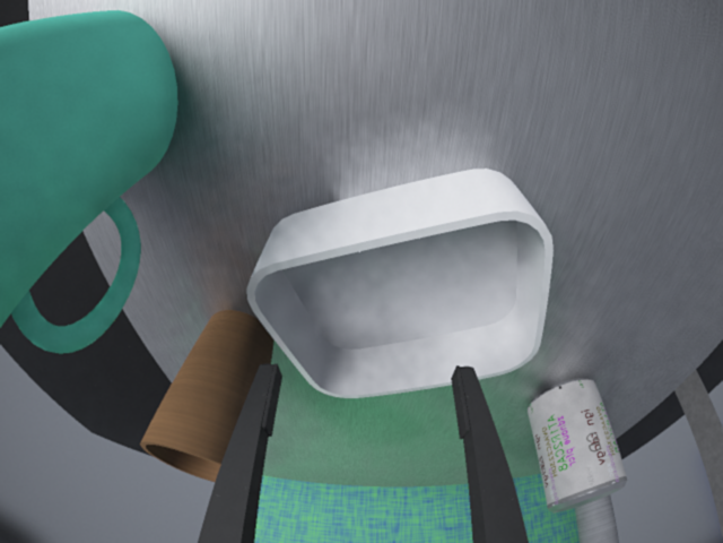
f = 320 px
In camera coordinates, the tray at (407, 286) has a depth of 0.170m.
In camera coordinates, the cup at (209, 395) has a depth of 0.141m.
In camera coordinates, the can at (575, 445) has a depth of 0.193m.
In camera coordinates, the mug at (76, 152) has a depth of 0.063m.
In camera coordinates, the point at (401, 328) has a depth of 0.192m.
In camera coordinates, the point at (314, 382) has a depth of 0.173m.
